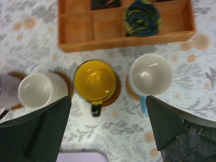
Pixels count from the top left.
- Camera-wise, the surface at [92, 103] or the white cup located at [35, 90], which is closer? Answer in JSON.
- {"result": "surface at [92, 103]"}
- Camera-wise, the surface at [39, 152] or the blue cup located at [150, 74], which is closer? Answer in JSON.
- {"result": "surface at [39, 152]"}
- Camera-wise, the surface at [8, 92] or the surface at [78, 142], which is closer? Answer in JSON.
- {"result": "surface at [8, 92]"}
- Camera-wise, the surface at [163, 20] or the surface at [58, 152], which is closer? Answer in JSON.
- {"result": "surface at [58, 152]"}
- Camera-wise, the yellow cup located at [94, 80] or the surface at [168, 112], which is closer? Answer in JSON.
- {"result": "surface at [168, 112]"}
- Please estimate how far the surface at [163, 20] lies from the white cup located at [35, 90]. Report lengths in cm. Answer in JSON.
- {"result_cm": 39.2}
